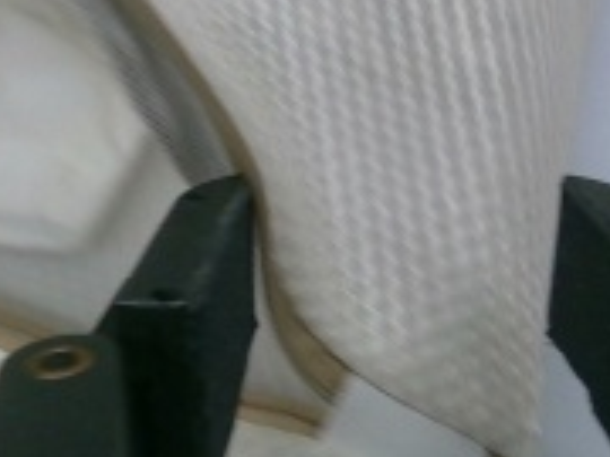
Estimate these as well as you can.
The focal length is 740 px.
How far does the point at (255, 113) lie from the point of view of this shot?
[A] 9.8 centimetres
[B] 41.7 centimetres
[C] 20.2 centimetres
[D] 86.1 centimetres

A

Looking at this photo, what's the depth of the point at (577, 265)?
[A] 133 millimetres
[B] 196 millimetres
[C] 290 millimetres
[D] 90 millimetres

D

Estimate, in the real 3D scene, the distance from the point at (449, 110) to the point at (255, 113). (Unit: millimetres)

25 millimetres

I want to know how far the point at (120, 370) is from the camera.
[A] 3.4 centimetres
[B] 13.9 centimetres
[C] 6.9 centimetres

C

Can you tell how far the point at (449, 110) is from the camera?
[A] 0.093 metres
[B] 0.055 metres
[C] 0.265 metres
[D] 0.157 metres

A

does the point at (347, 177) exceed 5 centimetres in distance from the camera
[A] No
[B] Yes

B

